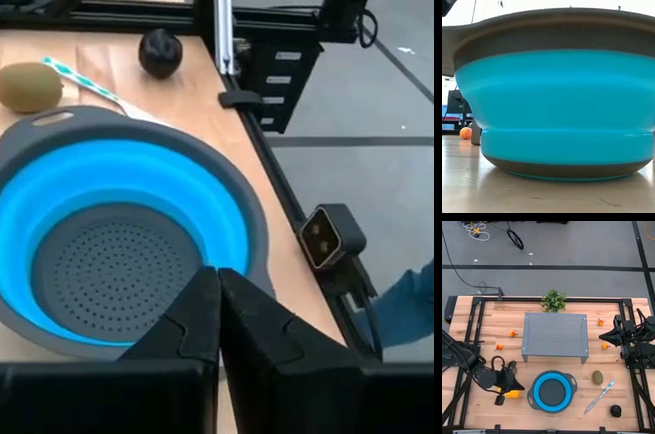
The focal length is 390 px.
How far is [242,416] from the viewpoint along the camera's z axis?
0.079 meters

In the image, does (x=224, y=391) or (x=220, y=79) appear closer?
(x=224, y=391)

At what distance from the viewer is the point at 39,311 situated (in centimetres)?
25.7

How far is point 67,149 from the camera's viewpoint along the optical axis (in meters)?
0.307

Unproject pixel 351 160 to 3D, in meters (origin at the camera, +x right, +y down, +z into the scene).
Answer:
(0.612, -0.257, 1.853)

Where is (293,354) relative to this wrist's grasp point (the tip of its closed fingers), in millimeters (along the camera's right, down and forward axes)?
(12, 2, -47)

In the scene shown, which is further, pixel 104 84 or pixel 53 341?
pixel 104 84

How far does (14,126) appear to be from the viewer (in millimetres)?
289

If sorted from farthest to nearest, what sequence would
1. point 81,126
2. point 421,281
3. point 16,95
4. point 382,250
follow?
point 382,250 > point 421,281 > point 16,95 > point 81,126

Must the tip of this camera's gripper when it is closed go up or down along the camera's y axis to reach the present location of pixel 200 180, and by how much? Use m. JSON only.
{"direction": "up", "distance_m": 0.051}

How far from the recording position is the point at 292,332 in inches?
2.75

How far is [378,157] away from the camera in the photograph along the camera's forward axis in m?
1.917

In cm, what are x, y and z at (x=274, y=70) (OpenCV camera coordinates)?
(9.8, -25.6, 69.4)

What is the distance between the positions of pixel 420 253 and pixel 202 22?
1328 millimetres

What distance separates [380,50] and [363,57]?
21.4 cm

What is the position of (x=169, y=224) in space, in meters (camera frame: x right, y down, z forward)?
(-0.044, 0.007, 0.352)

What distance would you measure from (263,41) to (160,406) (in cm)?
69.2

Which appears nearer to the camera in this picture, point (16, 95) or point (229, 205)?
point (229, 205)

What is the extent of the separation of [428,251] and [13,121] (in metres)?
1.583

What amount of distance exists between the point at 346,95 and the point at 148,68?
1.960m

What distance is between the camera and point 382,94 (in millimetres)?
2312

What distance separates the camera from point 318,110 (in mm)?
2079

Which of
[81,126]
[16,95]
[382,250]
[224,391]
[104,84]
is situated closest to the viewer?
[224,391]

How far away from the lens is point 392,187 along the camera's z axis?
1790mm

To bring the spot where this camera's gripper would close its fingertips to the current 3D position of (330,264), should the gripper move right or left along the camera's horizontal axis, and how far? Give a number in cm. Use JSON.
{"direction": "right", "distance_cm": 9.8}

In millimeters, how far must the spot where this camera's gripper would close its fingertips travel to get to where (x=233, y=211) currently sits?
201

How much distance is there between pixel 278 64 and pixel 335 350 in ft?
2.264
